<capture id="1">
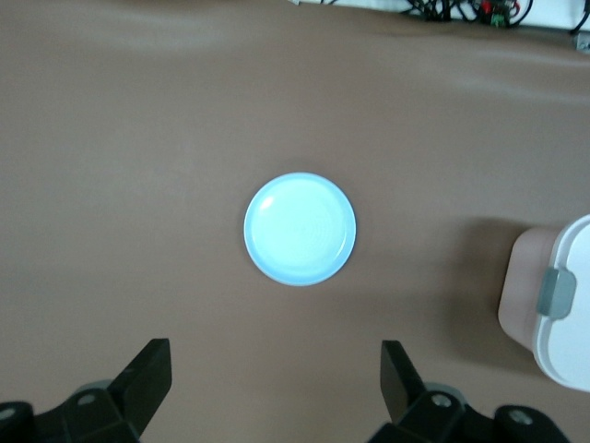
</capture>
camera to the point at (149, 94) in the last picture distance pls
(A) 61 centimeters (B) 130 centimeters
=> A
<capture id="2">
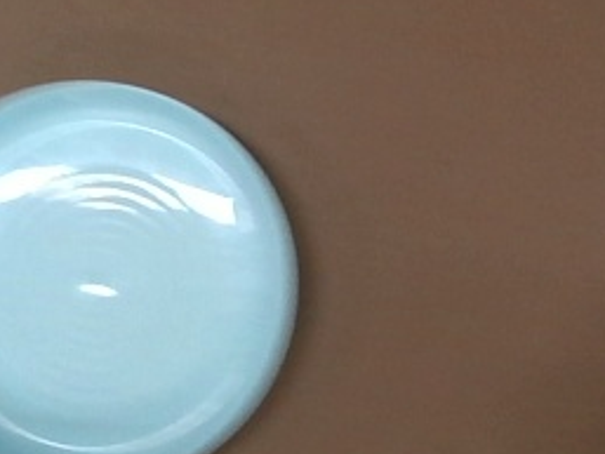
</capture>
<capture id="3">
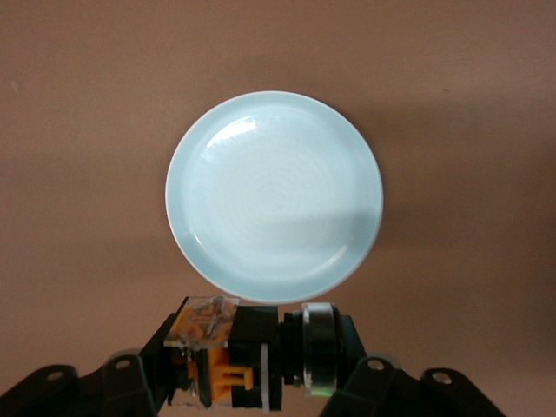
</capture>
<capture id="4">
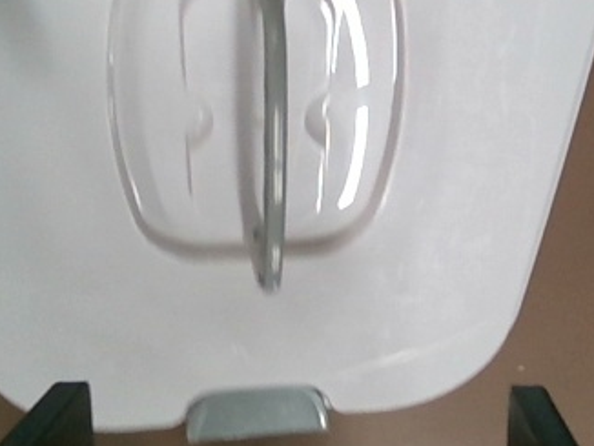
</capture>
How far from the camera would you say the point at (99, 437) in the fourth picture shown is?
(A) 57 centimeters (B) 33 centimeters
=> A
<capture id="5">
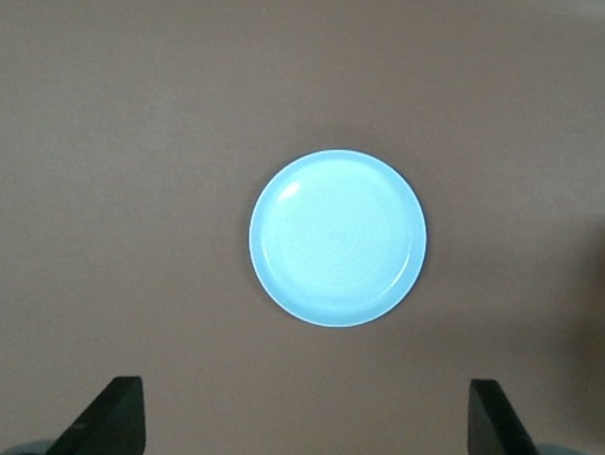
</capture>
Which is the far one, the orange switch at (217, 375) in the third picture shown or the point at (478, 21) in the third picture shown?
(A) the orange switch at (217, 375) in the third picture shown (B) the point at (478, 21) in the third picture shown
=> B
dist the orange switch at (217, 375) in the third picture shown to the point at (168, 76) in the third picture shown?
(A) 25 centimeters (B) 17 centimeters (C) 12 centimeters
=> A
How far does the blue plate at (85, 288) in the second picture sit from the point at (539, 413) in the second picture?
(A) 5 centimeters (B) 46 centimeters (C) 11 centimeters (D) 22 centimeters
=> D
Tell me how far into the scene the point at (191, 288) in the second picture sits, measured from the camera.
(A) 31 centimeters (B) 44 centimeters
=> B
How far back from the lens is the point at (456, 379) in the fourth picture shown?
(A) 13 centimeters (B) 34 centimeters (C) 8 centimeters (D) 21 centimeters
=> B
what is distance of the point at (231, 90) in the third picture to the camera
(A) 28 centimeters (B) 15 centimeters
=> A
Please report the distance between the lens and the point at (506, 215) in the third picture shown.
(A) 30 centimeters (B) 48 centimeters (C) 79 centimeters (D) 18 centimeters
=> A
